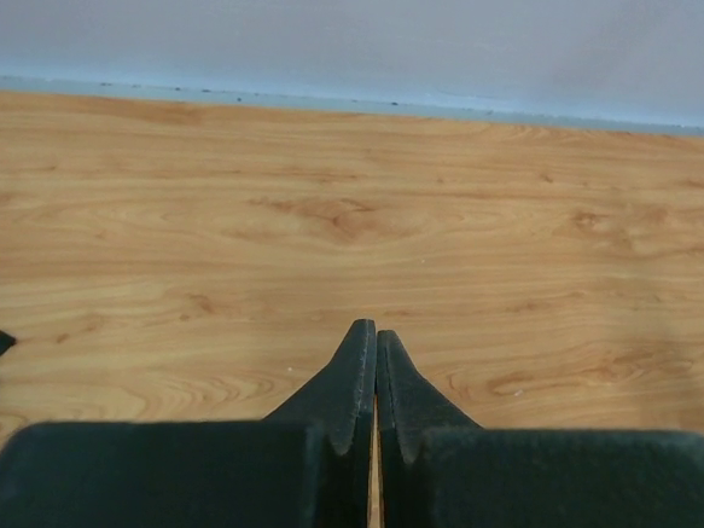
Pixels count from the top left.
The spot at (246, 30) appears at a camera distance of 0.550 m.
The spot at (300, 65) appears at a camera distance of 0.597 m.
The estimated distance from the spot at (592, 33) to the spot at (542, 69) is 0.068 m.
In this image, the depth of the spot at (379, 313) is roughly 0.508 m.
